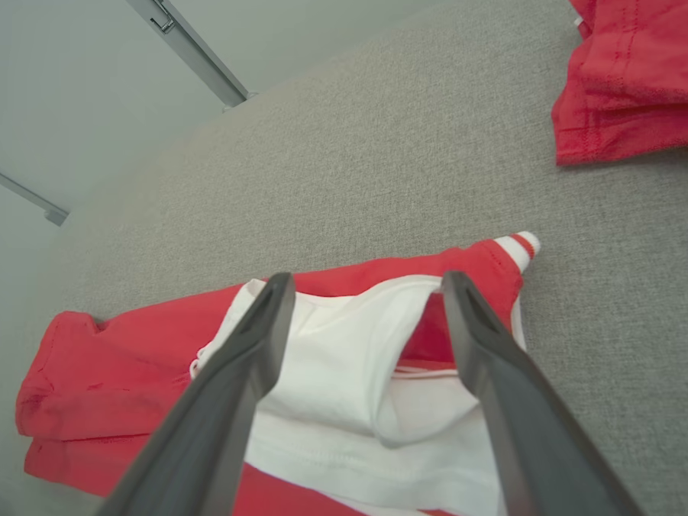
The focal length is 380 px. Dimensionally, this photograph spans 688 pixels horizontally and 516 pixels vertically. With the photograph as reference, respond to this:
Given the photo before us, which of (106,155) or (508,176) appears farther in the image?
(106,155)

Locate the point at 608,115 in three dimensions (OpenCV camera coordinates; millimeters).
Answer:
(115, -62, 158)

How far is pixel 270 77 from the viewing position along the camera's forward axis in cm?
72.4

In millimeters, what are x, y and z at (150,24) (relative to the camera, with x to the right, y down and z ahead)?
(-340, -411, 650)

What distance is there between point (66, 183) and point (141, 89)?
0.510 meters

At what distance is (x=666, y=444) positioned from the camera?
0.127 metres

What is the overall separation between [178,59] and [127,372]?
0.637 m

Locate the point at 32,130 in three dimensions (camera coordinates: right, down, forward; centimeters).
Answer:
(-75.2, -30.7, 89.9)

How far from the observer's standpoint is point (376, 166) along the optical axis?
255mm

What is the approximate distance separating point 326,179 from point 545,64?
0.157 metres

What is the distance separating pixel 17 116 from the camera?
85.9 cm

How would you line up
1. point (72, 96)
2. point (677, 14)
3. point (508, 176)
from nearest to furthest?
point (677, 14)
point (508, 176)
point (72, 96)

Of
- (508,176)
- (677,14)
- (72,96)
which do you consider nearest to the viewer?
(677,14)

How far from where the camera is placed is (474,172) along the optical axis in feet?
0.688

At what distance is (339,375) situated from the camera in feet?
0.521

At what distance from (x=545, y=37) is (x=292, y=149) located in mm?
202

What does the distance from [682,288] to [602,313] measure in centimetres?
2.9

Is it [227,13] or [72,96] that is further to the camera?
[72,96]

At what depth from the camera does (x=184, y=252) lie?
34.7 cm

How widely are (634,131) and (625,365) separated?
0.318 feet

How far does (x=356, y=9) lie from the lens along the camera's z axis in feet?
1.932

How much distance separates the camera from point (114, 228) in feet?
1.597

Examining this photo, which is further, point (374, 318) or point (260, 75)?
point (260, 75)
